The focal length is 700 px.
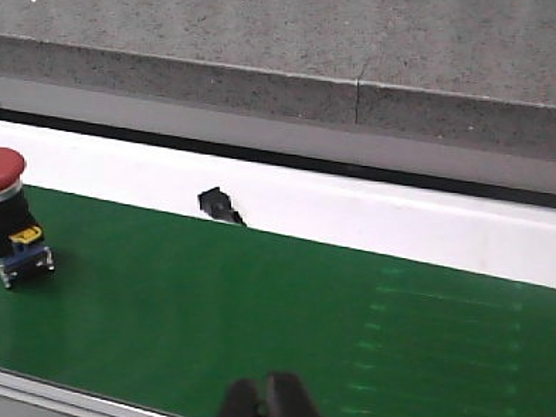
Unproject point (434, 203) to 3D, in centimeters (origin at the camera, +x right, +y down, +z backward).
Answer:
(12.9, -0.4, -57.9)

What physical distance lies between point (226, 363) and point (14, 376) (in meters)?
0.11

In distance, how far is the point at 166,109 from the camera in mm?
628

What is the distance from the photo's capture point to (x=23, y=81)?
66.0cm

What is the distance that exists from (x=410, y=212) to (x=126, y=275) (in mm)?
257

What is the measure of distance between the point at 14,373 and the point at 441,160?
1.234 ft

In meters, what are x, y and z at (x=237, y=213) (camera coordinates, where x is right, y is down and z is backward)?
(-0.033, 0.004, -0.567)

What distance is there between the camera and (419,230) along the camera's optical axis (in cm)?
55.2

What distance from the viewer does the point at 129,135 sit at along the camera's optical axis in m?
0.66

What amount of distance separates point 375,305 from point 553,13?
15.49 inches

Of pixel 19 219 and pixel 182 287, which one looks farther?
pixel 182 287

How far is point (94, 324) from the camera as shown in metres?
0.38

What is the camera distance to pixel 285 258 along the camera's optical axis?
42.1cm

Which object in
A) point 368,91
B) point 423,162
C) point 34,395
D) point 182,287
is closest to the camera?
point 34,395

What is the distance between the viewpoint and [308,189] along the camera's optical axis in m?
0.60

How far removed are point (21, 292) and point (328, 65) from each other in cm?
30.2

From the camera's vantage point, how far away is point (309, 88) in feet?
1.84

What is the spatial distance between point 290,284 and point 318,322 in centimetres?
3.3

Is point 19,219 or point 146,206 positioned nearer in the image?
point 19,219

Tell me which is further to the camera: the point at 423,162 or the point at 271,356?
the point at 423,162

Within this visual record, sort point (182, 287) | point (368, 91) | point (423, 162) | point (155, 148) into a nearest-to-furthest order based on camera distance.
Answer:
point (182, 287) < point (368, 91) < point (423, 162) < point (155, 148)

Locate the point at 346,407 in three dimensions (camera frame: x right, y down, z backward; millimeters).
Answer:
(33, 96, -335)

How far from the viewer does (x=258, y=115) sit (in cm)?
59.7
